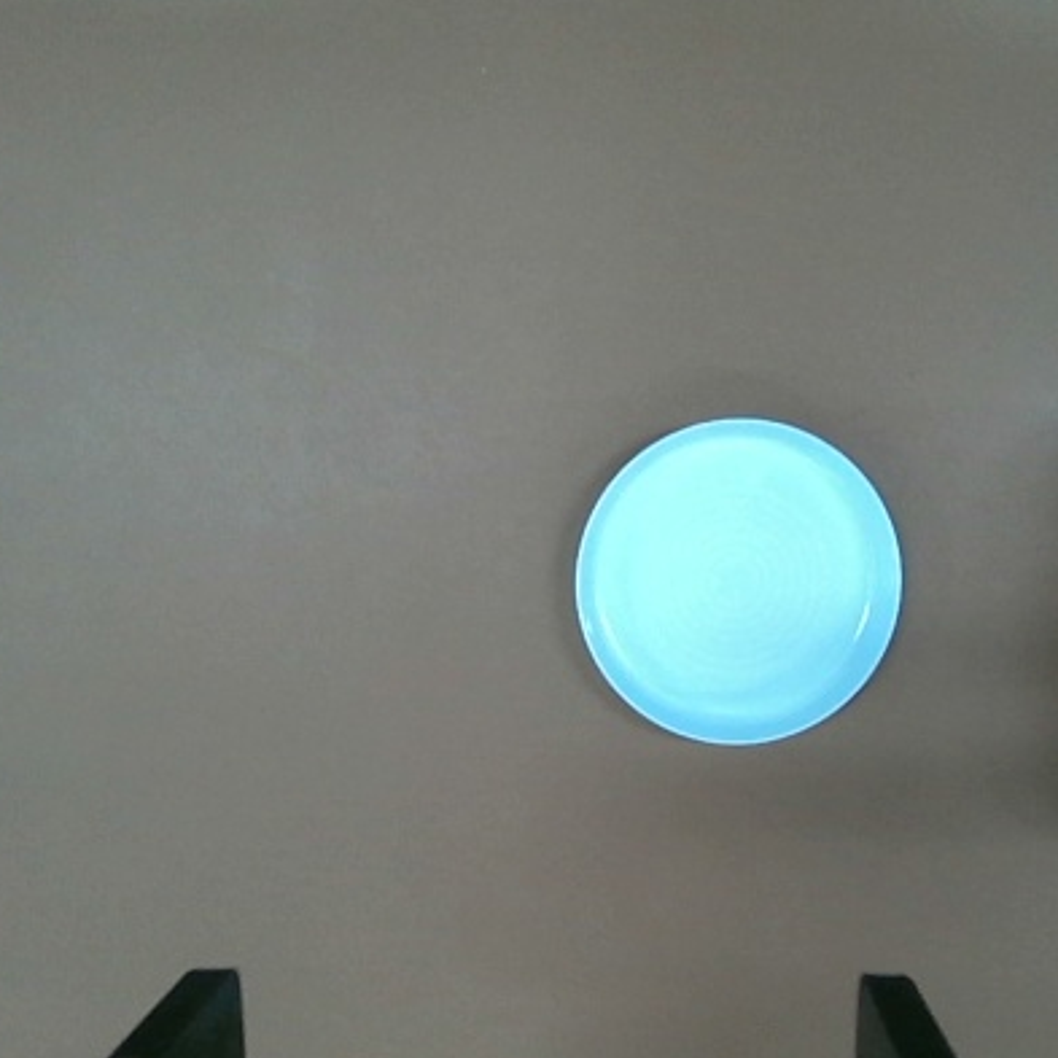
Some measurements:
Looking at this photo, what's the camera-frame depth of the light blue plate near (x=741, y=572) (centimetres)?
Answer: roughly 60.7 cm
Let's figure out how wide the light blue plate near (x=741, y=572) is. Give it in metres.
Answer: roughly 0.185 m
